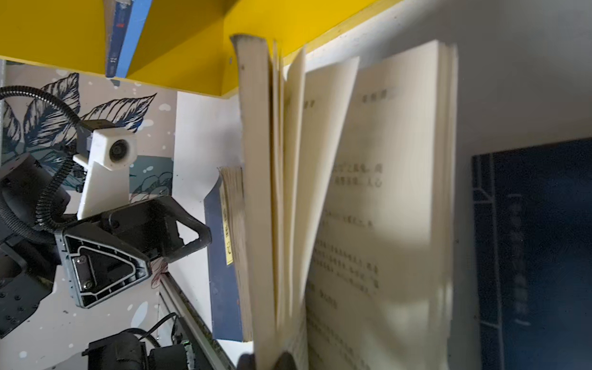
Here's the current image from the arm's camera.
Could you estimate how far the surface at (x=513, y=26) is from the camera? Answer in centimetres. ~15 cm
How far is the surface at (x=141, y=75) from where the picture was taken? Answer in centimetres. ~37 cm
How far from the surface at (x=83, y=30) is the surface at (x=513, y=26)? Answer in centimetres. ~39 cm
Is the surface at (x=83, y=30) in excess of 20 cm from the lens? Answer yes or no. yes
